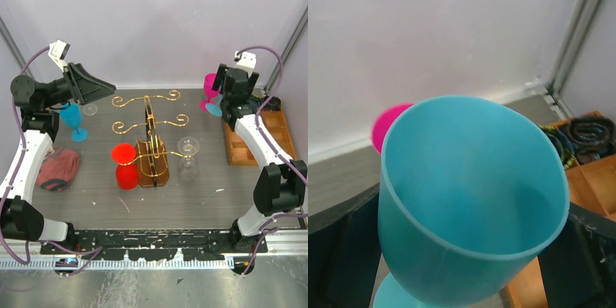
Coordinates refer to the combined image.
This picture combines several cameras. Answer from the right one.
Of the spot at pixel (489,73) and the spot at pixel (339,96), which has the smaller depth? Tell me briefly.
The spot at pixel (339,96), I think.
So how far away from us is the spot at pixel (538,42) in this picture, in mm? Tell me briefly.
Somewhere near 448mm.
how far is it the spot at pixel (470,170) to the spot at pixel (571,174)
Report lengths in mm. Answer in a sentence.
My estimate is 304mm.
